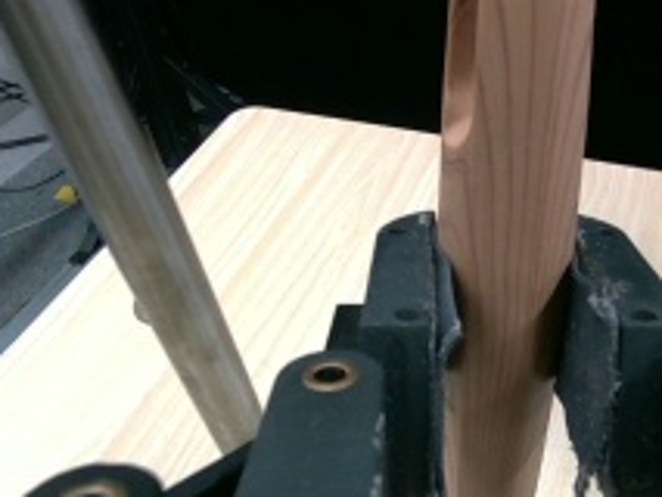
dist the point at column 514, row 371 to the point at column 604, row 265? Answer in centimeters. Leave out the unit.
Answer: 2.1
What's the depth of the point at column 225, row 191 in this frame? Answer in centimeters. Leave out the unit.
Answer: 67.7
Tell me the distance from the viewpoint to the point at column 4, row 451. Answer in centimeters. Leave out the unit.
Answer: 50.8
What's the spatial distance between the point at column 51, row 240 and the point at column 10, row 13? Answer in centimeters. Leave out the unit.
Answer: 165.5
Find the distance between the point at column 225, row 191 and the point at column 424, row 374. Answer in centimeters. Leave out the unit.
Answer: 61.3
